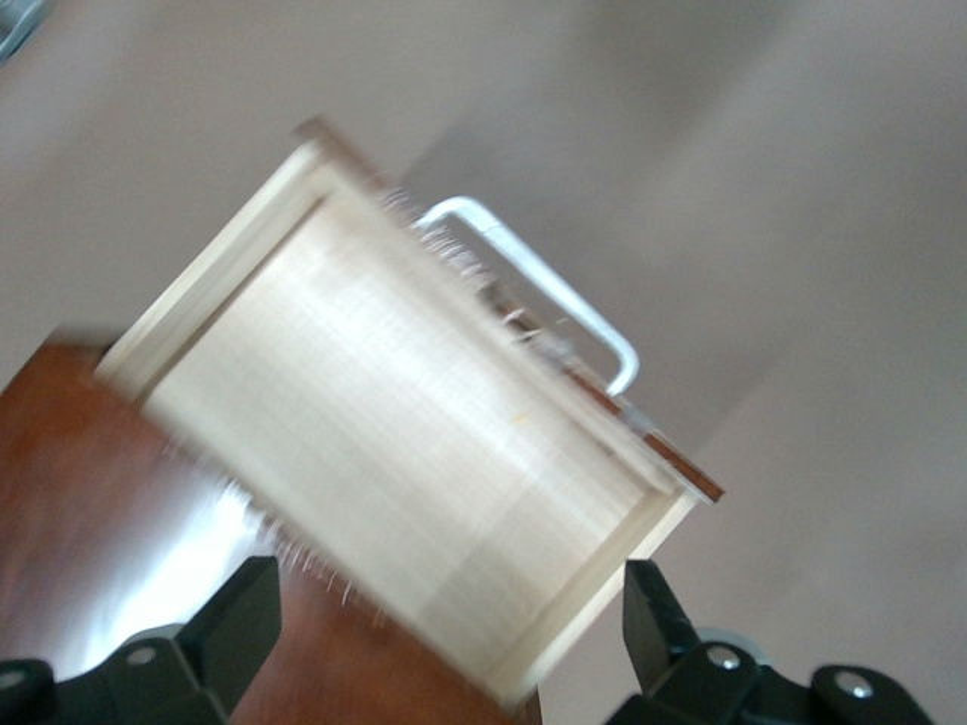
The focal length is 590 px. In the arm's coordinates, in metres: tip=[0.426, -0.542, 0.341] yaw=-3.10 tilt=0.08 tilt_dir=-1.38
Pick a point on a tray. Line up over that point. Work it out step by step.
Tray: pixel (393, 453)
Spot straight below the gripper: (478, 459)
Error right in the image ≈ -0.057 m
Error up in the image ≈ 0.004 m
Image right, in the arm's axes = (cos(yaw), sin(yaw)) = (cos(-3.10), sin(-3.10)) = (-0.999, -0.042)
Image up, in the arm's axes = (-sin(yaw), cos(yaw)) = (0.042, -0.999)
Move = error right × image right + error up × image up = -0.057 × (-0.999, -0.042) + 0.004 × (0.042, -0.999) = (0.057, -0.002) m
Goal = tip + move = (0.426, -0.542) + (0.057, -0.002) = (0.483, -0.544) m
Length of the move = √(0.057² + (-0.002)²) = 0.057 m
Lined up before the move (within 0.02 m)? 0.057 ≥ 0.02, so no
